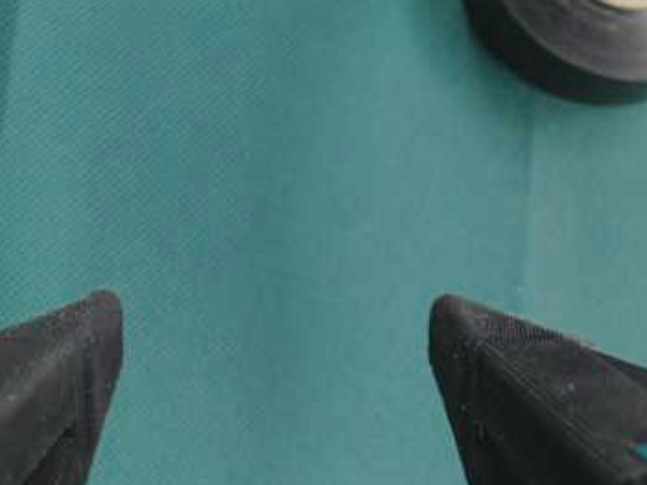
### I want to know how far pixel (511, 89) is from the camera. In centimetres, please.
27.8

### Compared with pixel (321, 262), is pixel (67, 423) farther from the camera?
No.

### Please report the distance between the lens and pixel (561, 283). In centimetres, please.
27.1

